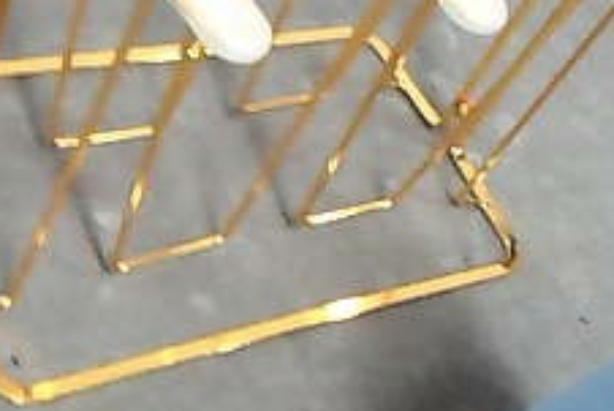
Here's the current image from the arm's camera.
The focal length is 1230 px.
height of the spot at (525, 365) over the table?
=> It's 0.0 cm up.
